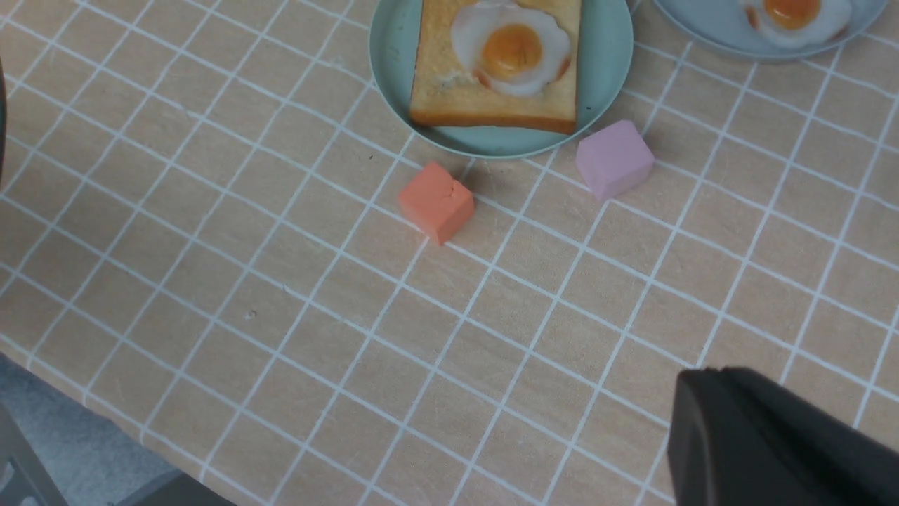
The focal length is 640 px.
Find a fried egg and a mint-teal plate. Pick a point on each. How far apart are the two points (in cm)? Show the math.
Fried egg: pixel (510, 39), depth ≈ 44.8 cm
Mint-teal plate: pixel (607, 29), depth ≈ 46.5 cm
Offset across the image ≈ 7.3 cm
Depth offset = 46.5 - 44.8 = 1.7 cm
Total distance = sqrt(offset across the image^2 + depth offset^2) = sqrt(7.3^2 + 1.7^2) = 7.5 cm
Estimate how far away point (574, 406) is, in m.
0.400
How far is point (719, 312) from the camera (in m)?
0.411
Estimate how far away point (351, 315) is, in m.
0.425
